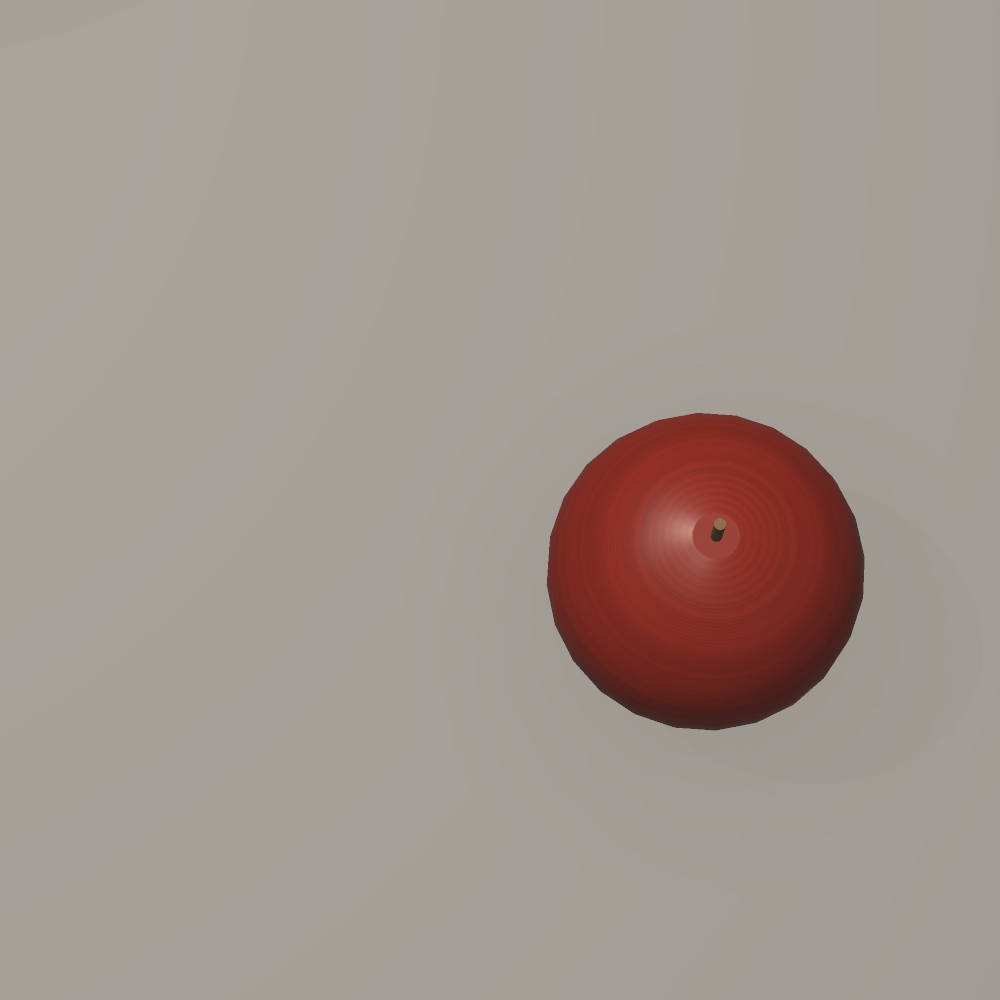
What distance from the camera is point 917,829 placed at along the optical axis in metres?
0.683

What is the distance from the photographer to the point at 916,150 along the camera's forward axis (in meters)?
0.724

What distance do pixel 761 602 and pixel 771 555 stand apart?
0.033ft

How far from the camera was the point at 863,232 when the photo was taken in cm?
71.9

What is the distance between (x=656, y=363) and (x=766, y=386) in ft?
0.086

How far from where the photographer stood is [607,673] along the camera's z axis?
648 mm

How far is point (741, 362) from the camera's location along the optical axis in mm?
710

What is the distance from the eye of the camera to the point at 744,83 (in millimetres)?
728

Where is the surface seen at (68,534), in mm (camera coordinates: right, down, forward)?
(-99, 8, 698)

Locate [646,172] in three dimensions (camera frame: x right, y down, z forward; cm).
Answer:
(3.5, -7.8, 72.2)

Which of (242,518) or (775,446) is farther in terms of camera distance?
(242,518)

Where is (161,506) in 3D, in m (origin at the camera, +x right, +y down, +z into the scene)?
(-0.078, 0.002, 0.700)

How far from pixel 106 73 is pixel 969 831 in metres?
0.271

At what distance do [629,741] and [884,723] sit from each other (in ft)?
0.191

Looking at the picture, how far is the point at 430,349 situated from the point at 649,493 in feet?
0.303

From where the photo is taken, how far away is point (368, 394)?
2.321ft

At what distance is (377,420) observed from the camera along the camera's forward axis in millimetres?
706

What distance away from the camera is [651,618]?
634 mm

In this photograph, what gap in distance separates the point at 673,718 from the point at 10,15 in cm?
23.9
